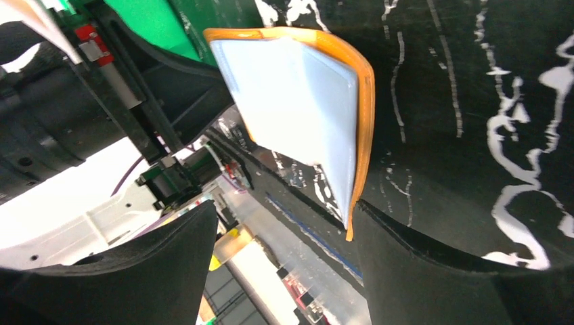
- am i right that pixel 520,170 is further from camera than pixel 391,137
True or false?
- false
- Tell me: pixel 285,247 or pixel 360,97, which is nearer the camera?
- pixel 360,97
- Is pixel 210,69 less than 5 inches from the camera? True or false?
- false
